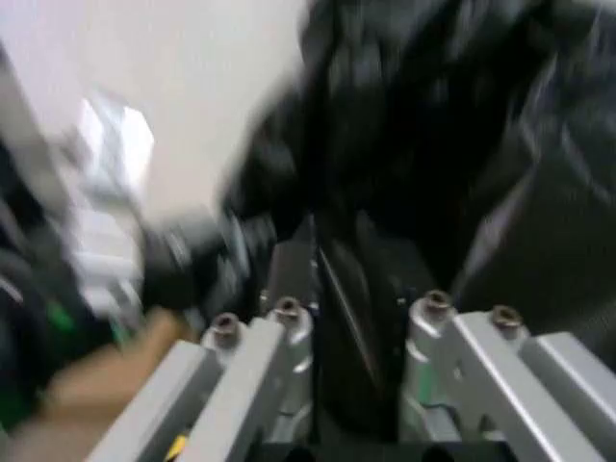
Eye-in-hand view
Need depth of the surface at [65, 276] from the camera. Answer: 5.9 inches
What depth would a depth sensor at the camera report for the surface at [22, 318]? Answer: 5.5 inches
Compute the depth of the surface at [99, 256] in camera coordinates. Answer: 6.1 inches
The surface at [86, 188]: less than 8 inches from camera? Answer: yes
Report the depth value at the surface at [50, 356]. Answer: 5.8 inches
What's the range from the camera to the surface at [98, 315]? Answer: 6.2 inches
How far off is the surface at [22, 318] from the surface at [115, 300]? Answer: 1.4 inches
